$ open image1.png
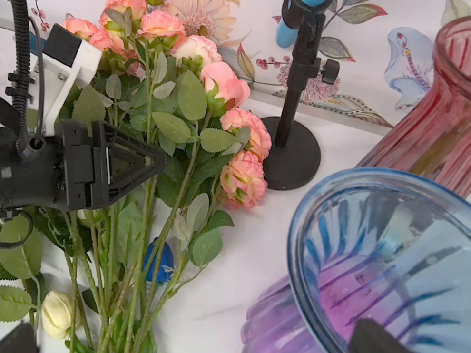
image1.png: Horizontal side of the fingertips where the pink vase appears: right
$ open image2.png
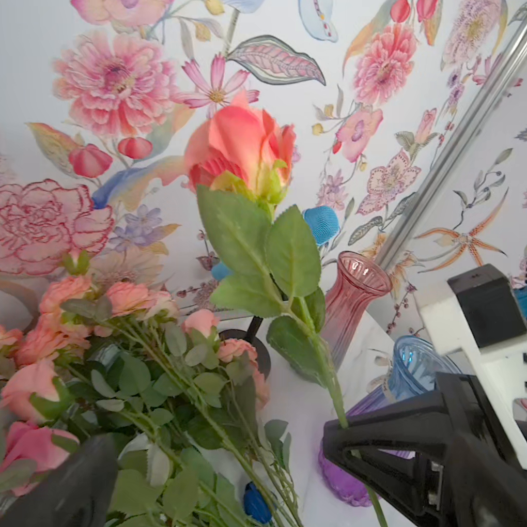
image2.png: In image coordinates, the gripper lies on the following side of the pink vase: left.
